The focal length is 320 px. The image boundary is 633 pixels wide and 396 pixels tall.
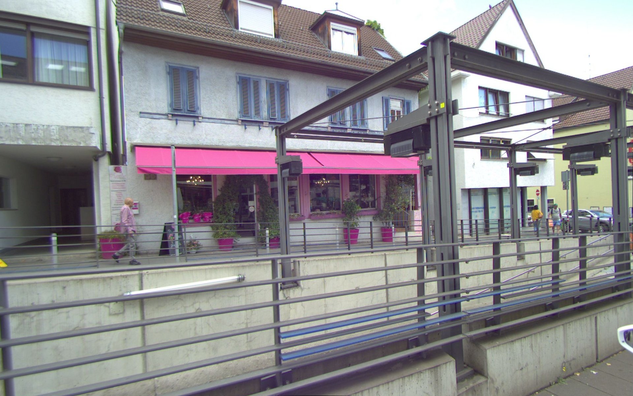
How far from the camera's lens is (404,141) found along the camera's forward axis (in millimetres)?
2469

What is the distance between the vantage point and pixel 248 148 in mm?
11685

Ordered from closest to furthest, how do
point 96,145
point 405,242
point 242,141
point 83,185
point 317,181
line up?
point 405,242, point 96,145, point 242,141, point 317,181, point 83,185

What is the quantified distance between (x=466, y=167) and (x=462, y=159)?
497 millimetres

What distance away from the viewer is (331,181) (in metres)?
17.8

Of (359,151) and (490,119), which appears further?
(359,151)

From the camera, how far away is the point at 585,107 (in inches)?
160

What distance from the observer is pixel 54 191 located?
15.7m

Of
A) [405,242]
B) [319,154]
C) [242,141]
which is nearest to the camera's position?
[405,242]

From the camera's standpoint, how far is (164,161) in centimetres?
933

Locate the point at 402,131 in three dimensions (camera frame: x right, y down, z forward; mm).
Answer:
(638, -503, 2473)

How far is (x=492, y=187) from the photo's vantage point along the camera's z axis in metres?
19.0

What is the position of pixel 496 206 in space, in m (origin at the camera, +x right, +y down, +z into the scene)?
(10.57, 0.32, 19.28)

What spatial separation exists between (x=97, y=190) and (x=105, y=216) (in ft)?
2.59

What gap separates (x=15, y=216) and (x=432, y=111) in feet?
44.9

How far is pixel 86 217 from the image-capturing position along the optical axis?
1277 centimetres

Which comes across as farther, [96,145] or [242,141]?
[242,141]

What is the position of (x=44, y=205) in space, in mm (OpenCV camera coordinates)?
(-11796, 206, 13949)

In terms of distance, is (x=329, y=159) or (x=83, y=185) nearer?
(x=329, y=159)

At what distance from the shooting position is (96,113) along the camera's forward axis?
9603 millimetres

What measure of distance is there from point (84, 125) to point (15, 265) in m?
3.73

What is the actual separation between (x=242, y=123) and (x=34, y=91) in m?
5.80

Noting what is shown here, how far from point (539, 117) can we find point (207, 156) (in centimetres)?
887
